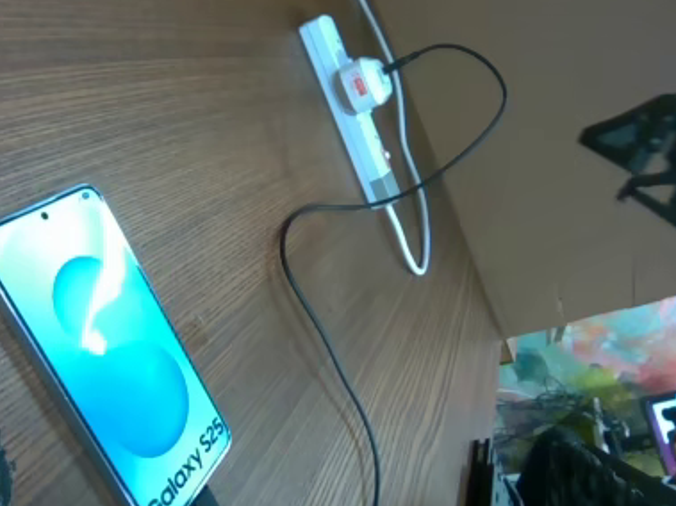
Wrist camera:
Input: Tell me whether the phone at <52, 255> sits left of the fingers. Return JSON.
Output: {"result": true}
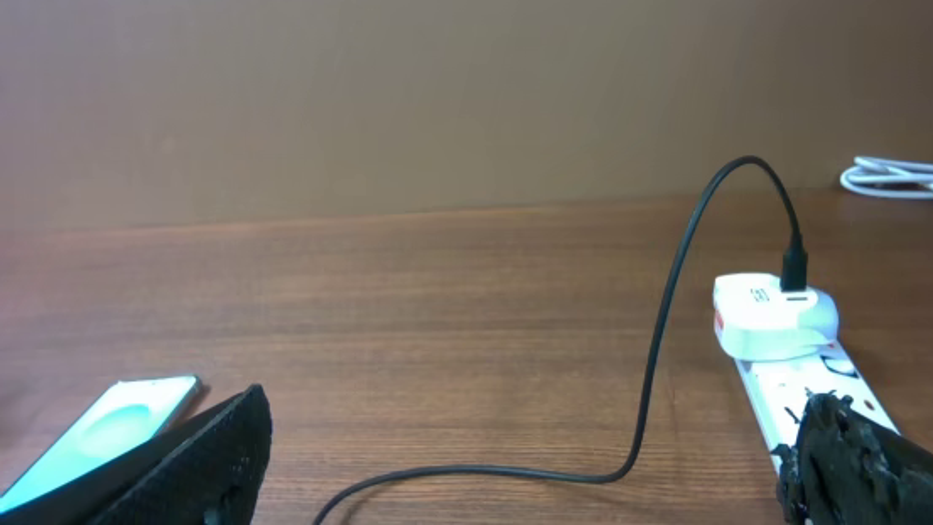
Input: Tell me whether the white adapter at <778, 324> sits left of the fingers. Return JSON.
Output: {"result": false}
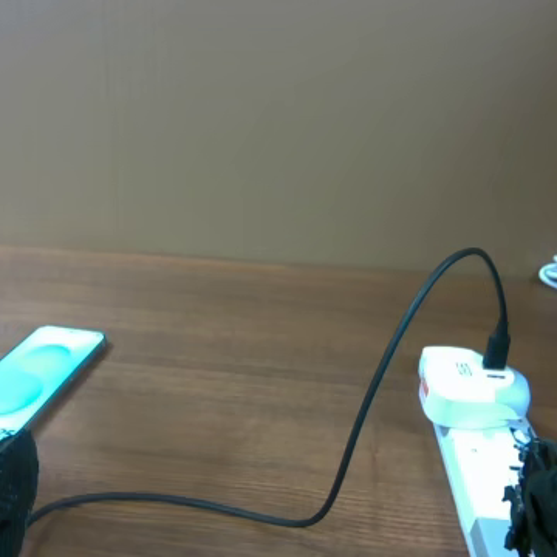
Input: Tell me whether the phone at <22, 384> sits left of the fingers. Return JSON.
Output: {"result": true}
